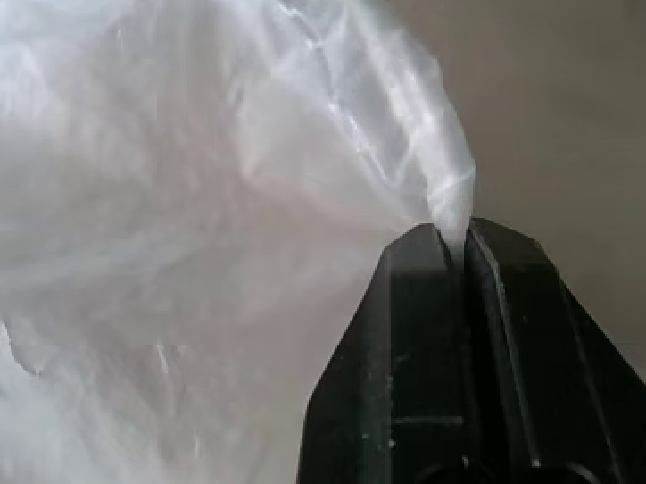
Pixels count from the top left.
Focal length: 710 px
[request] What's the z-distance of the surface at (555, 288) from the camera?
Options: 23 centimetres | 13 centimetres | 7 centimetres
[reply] 7 centimetres
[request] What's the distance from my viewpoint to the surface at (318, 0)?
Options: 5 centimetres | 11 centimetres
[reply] 11 centimetres
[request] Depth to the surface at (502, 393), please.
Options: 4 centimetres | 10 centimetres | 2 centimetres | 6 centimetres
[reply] 6 centimetres
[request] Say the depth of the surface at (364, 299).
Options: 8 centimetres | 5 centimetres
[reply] 8 centimetres
